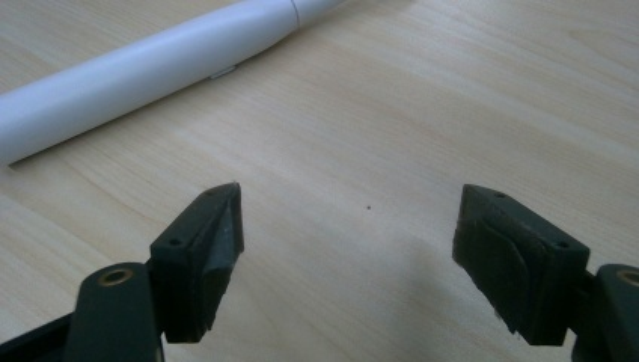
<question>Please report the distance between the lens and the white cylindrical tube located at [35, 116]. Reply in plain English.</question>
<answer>Estimated at 5.5 inches.</answer>
